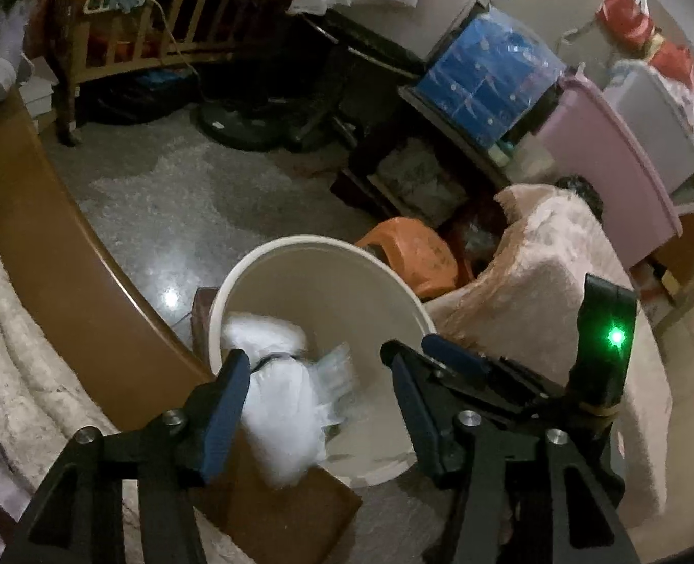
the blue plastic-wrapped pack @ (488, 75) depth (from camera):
64.2 centimeters
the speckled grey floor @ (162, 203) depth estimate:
67.8 centimeters
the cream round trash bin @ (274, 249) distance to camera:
30.5 centimeters
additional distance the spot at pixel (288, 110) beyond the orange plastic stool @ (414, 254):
35.6 centimeters
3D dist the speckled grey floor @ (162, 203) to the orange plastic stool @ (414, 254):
64.6 centimeters
